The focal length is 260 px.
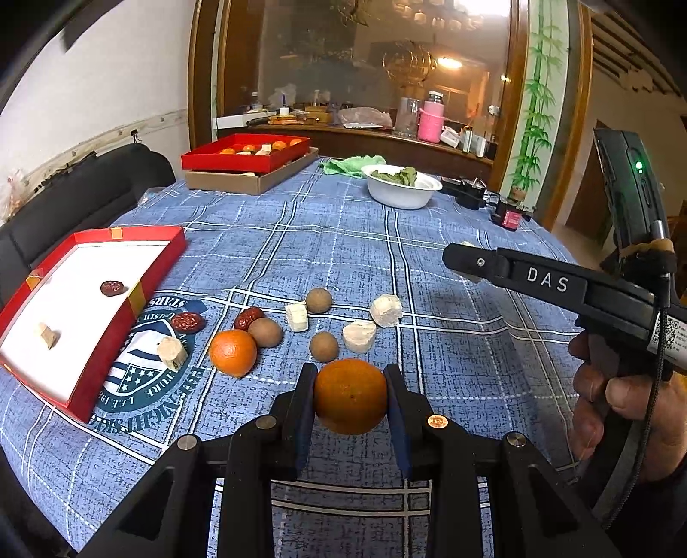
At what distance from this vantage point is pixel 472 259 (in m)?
0.155

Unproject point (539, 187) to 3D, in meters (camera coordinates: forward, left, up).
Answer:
(0.771, -0.777, 0.468)

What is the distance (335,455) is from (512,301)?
0.863 feet

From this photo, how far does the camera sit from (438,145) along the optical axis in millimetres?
724

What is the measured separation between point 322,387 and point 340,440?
0.234 feet

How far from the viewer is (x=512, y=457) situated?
0.056m

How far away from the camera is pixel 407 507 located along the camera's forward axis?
0.118m

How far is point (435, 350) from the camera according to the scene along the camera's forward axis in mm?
214

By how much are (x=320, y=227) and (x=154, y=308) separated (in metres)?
0.238

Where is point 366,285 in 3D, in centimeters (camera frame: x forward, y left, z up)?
(27.1, -2.1, 2.0)

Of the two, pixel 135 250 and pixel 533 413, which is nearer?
pixel 533 413

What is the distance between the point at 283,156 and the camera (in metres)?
0.481

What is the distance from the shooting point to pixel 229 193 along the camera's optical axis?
0.450 meters

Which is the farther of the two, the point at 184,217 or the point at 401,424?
the point at 184,217

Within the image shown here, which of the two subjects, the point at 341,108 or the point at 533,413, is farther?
the point at 341,108

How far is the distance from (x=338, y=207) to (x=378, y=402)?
0.361 metres

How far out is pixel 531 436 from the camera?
0.149m
